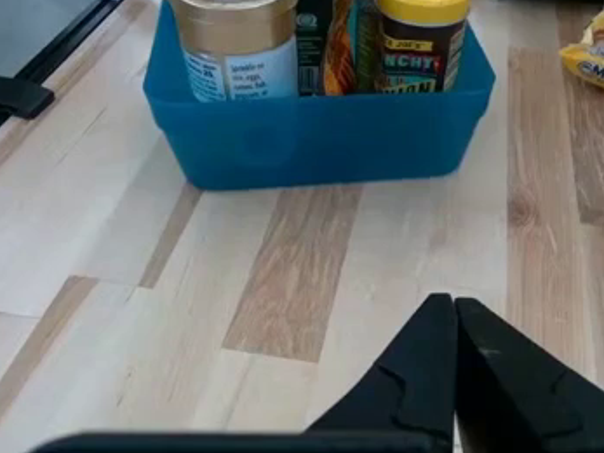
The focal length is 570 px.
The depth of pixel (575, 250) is 0.299 m.
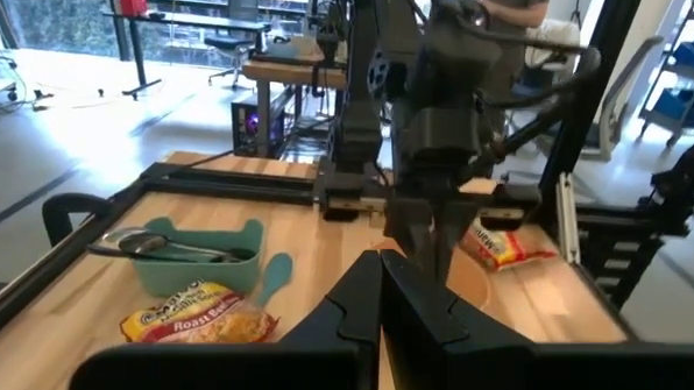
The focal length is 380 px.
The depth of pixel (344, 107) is 0.608 m.
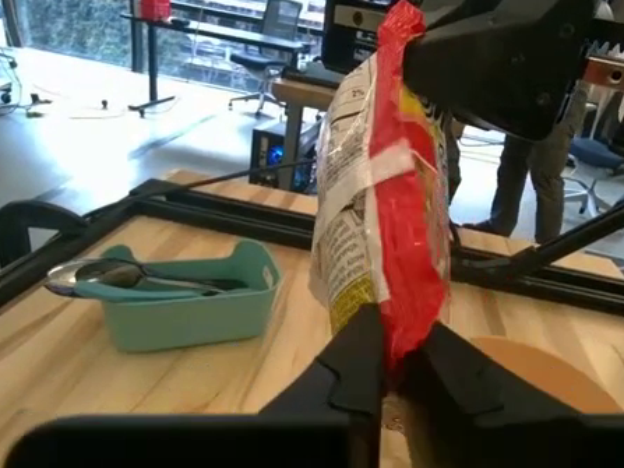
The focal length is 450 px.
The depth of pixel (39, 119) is 3.789 m.
